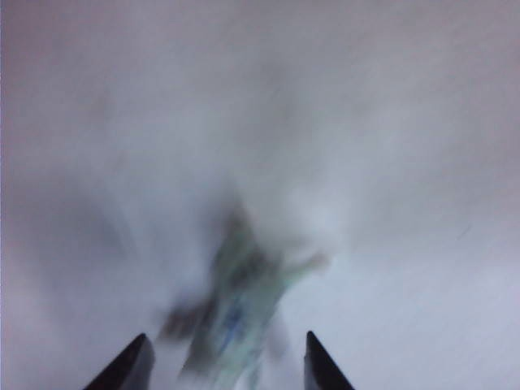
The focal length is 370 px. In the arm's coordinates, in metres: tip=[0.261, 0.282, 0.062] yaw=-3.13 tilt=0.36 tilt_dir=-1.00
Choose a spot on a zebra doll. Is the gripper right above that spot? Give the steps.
Zebra doll: at (244, 301)
Where the gripper would land: (259, 278)
Offset right in the picture ≈ -0.005 m
Offset up in the picture ≈ -0.010 m
Picture right, in the arm's axes = (cos(yaw), sin(yaw)) = (cos(-3.13), sin(-3.13)) = (-1.000, -0.012)
Picture up, in the arm's axes = (-sin(yaw), cos(yaw)) = (0.012, -1.000)
Move = offset right * picture right + offset up * picture up = -0.005 * (-1.000, -0.012) + (-0.010) * (0.012, -1.000) = (0.005, 0.010) m
New position = tip + move = (0.261, 0.282) + (0.005, 0.010) = (0.266, 0.292) m
Length of the move = sqrt(0.005^2 + 0.010^2) = 0.011 m
Lined up (within 0.02 m)? 0.011 < 0.02, so yes
